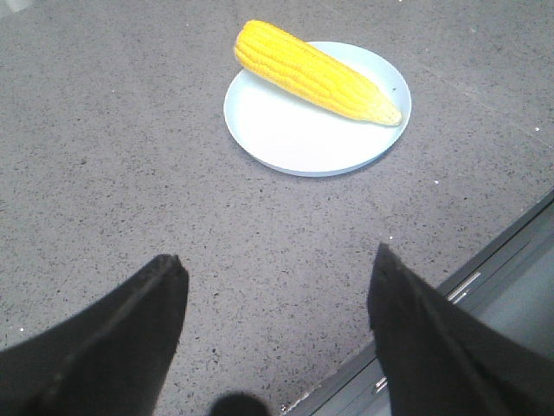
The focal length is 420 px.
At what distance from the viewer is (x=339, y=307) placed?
1.041 feet

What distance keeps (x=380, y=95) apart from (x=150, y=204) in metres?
0.24

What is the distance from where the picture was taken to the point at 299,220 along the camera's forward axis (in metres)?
0.36

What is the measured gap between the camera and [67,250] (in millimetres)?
366

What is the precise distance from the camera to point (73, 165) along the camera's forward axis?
0.42 m

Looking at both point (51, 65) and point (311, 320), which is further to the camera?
point (51, 65)

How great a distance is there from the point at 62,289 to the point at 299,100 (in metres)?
0.28

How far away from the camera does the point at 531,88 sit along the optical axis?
0.43 m

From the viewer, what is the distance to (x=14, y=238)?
0.38 metres

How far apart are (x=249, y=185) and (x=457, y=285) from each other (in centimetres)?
19.1

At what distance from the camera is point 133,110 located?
1.519 feet

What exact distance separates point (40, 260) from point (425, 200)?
0.33 metres

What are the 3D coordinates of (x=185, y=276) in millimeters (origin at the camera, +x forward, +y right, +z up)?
(116, -25, -24)

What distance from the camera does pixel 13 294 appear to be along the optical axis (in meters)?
0.34

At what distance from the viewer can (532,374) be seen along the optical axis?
66mm

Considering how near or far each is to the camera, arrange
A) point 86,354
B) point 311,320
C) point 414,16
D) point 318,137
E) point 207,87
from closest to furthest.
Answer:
point 86,354 < point 311,320 < point 318,137 < point 207,87 < point 414,16

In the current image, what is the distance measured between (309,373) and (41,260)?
9.49 inches

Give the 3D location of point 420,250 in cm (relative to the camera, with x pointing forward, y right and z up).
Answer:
(33.9, 11.3, -4.9)

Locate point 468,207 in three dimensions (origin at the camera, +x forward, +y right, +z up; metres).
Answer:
(0.359, 0.160, -0.016)

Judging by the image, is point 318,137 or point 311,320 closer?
point 311,320

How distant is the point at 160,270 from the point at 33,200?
36.0cm

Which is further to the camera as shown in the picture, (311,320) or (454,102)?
(454,102)

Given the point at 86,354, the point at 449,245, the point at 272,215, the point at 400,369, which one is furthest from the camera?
the point at 272,215
